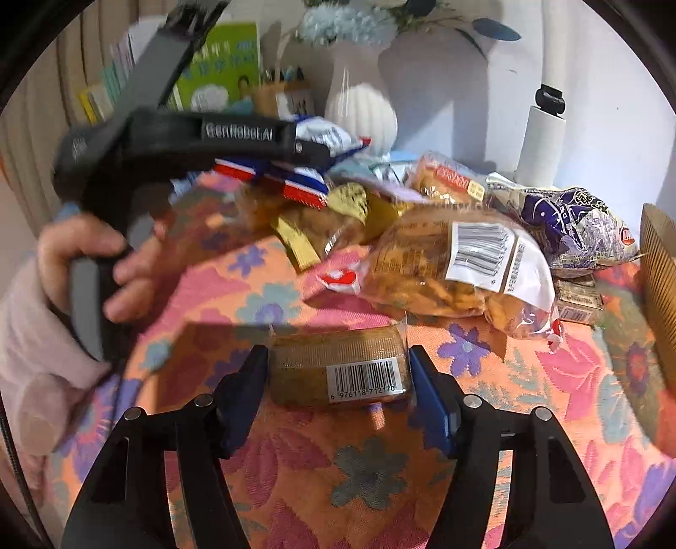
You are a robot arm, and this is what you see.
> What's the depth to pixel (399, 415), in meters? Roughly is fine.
0.11 m
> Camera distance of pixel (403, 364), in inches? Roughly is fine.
4 in
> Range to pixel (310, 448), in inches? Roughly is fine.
4 in
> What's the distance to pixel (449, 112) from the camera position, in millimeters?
271 mm
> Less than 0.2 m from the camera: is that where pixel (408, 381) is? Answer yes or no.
Yes
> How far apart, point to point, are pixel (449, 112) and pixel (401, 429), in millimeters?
360 mm
